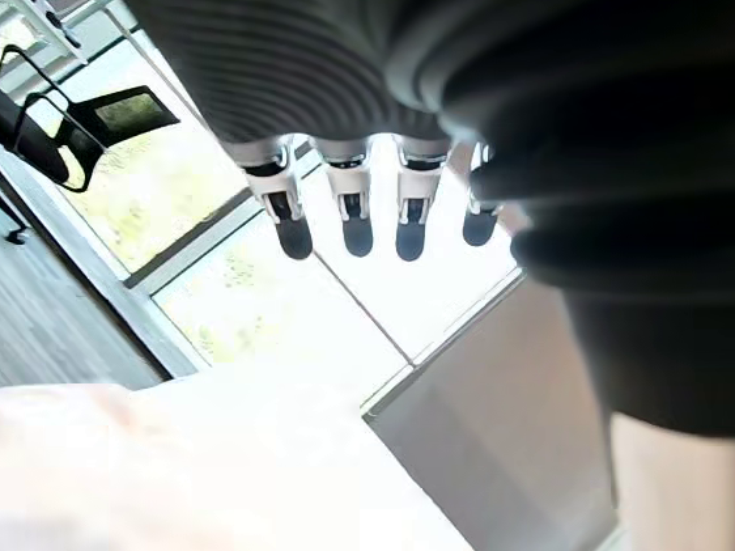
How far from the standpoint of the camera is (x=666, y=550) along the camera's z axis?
7.7 cm

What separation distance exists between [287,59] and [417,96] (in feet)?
0.086

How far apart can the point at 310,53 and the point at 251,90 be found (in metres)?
0.017

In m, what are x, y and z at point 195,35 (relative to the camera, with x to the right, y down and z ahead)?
(-0.031, -0.043, 0.074)

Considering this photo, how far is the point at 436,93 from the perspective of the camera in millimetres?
64

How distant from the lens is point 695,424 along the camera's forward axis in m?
0.061

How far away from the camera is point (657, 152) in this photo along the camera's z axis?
50mm

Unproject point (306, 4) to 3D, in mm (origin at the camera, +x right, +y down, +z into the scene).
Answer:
(-10, -43, 65)

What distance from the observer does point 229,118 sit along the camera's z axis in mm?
92

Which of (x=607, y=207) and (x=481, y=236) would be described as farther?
(x=481, y=236)

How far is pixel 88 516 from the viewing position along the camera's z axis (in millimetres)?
202

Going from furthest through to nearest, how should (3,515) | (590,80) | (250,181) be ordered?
(3,515) → (250,181) → (590,80)

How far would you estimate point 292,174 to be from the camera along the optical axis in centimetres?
13.1

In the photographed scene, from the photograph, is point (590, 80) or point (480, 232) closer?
point (590, 80)

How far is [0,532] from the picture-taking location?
0.572 ft

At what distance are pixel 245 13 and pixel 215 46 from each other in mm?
11

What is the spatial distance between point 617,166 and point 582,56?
14mm

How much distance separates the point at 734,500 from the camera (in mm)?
63

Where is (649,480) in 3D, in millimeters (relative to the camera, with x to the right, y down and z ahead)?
(53, 39, 72)

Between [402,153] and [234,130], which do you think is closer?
[234,130]

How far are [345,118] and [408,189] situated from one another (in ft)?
0.251

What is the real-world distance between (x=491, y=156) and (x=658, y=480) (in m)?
0.065

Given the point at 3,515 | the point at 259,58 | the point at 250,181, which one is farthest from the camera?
the point at 3,515
